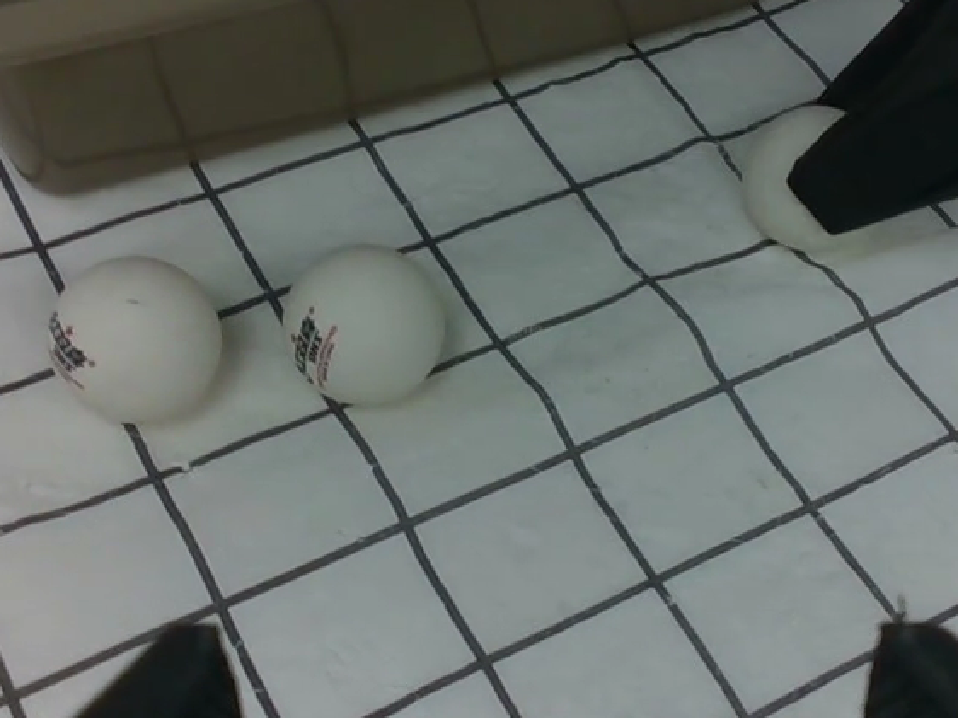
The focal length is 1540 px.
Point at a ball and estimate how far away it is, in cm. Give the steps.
Location: (132, 324)
Edge pixels: (50, 341), (222, 341)
Size in the image = 222 - 50 = 172 px
Physical size: about 3.9 cm
Depth = focal length * physical size / size in the image = 1540 * 3.9 / 172 = 34.9 cm
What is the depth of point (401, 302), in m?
0.373
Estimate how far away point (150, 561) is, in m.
0.363
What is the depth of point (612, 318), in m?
0.423
